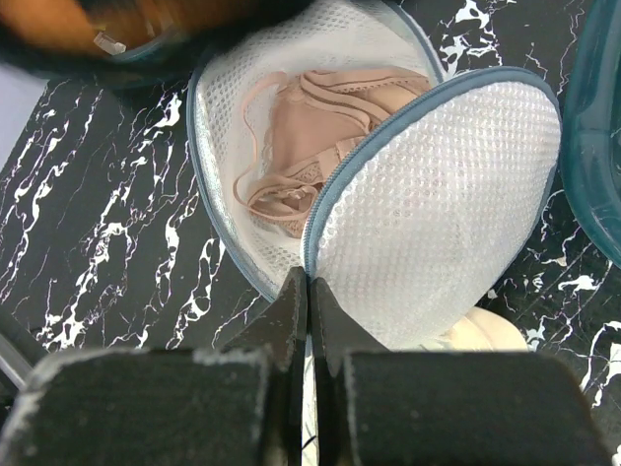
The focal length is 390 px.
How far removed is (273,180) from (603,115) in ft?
0.582

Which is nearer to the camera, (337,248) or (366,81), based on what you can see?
(337,248)

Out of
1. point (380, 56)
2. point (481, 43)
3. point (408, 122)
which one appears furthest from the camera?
point (481, 43)

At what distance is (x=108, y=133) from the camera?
0.451 meters

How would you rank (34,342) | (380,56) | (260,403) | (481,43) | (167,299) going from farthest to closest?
(34,342) → (167,299) → (481,43) → (380,56) → (260,403)

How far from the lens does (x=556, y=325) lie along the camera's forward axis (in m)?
0.247

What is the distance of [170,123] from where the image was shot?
41.7cm

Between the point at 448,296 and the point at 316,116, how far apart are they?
13.4 centimetres

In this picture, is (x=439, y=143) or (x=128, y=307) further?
(x=128, y=307)

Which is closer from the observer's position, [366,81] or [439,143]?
[439,143]

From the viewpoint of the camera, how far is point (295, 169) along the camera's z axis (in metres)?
0.243

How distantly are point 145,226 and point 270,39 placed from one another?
26.2cm

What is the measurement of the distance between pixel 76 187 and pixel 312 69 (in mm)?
358

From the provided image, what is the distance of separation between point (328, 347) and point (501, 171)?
0.115 metres

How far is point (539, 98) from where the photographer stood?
0.492 feet

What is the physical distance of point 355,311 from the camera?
0.508 ft

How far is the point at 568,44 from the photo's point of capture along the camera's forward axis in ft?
0.924

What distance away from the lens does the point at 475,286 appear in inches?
7.34

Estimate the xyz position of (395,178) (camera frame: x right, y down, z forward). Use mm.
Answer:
(29, -19, 133)

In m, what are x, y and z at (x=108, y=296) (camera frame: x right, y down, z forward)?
(-0.208, 0.065, 0.398)

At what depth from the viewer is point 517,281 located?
26.1 centimetres

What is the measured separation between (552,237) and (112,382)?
0.952 ft

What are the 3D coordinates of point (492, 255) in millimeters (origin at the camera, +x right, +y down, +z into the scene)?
(86, 11, 181)
